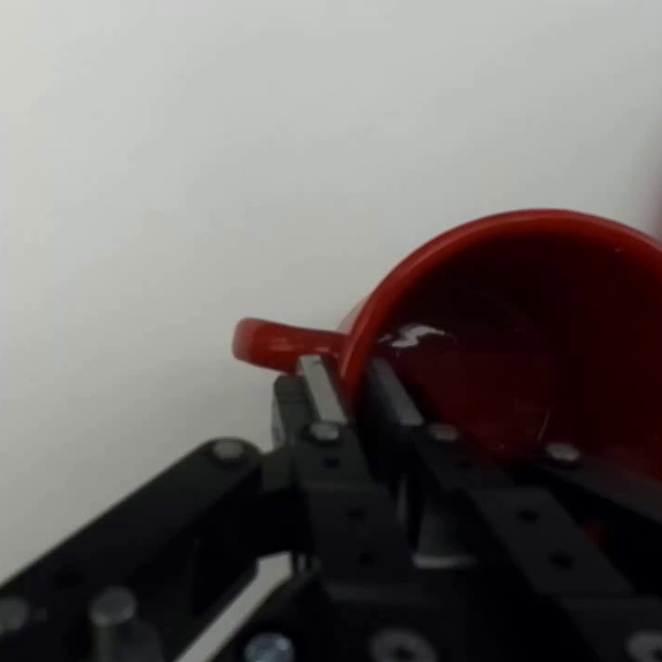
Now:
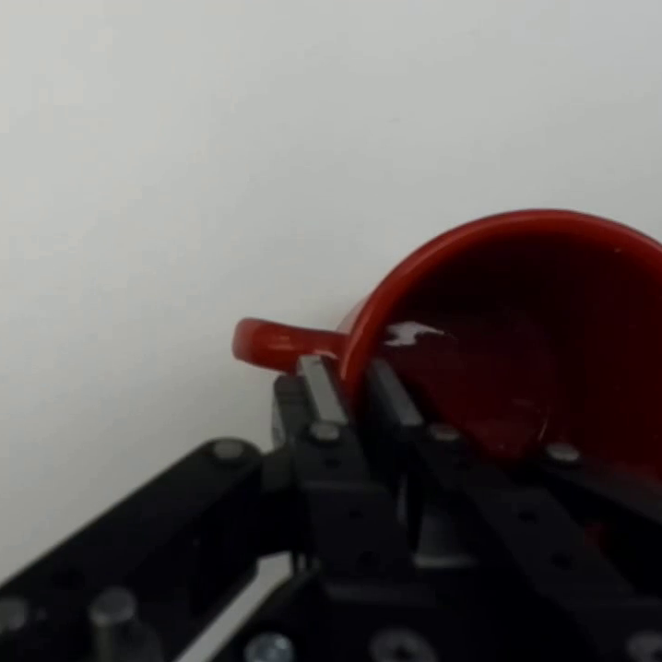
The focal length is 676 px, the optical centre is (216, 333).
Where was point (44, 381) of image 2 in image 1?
[103, 299]
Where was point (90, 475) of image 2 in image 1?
[158, 377]
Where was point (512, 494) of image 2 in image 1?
on the gripper
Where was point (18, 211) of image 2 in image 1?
[55, 146]
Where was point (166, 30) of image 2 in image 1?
out of view
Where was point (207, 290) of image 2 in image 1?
[241, 196]
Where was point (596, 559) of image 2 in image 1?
on the gripper
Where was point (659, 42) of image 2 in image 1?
out of view
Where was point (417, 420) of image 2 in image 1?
on the gripper
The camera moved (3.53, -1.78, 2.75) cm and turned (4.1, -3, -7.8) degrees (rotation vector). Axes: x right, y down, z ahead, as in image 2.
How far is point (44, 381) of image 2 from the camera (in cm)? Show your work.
Match in image 1: (103, 299)
Lens distortion: small
Without the rotation = (103, 299) rotated by (-4.1, 3, 7.8) degrees = (141, 335)
Parallax in x = 141 - 44 = 97 px
Pixels from centre = 141 - 216 = -75 px
Depth = (focal length * move right - pixels from centre * move ahead) / parallax = (676 * 3.53 - (-75) * 2.75) / 97 = (2386.28 - (-206.25)) / 97 = 2592.53 / 97 = 26.7 cm
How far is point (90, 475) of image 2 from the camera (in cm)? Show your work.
Match in image 1: (158, 377)
Lens distortion: small
Without the rotation = (158, 377) rotated by (-4.1, 3, 7.8) degrees = (184, 420)
Parallax in x = 184 - 90 = 94 px
Pixels from centre = 184 - 216 = -32 px
Depth = (focal length * move right - pixels from centre * move ahead) / parallax = (676 * 3.53 - (-32) * 2.75) / 94 = (2386.28 - (-88)) / 94 = 2474.28 / 94 = 26.3 cm
